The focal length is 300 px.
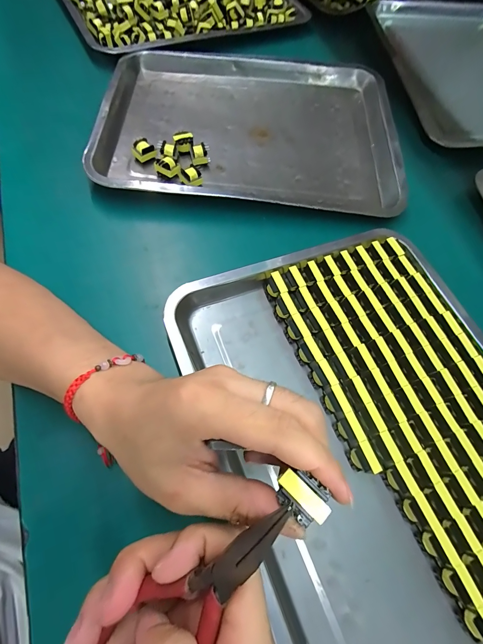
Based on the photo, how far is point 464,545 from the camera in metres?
0.227

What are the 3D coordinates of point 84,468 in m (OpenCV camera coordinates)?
(-0.129, 0.121, 0.250)

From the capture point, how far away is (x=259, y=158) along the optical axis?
1.334ft

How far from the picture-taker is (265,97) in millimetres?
449

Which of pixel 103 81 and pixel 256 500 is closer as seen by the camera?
pixel 256 500

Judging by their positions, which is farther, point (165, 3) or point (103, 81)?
point (165, 3)

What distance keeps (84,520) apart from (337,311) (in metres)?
0.280

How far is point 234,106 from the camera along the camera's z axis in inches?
17.42

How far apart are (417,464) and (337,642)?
134 mm

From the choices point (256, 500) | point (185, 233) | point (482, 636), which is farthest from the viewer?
point (185, 233)

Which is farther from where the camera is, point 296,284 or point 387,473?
point 296,284

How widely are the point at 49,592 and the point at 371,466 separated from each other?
10.01 inches

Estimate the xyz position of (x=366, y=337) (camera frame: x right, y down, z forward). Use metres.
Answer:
(0.119, 0.015, 0.289)

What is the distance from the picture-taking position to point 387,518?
246mm

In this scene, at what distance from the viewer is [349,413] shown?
257 millimetres

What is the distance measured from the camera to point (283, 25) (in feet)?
1.738

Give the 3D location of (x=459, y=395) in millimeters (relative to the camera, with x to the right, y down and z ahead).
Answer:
(195, 66, 272)

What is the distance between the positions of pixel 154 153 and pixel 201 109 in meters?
0.121

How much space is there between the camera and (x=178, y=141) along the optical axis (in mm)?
376

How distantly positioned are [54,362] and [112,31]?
0.530 metres

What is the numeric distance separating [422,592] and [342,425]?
5.14 inches

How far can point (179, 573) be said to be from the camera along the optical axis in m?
0.139

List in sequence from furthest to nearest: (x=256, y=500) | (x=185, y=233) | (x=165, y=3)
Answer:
(x=165, y=3) > (x=185, y=233) > (x=256, y=500)
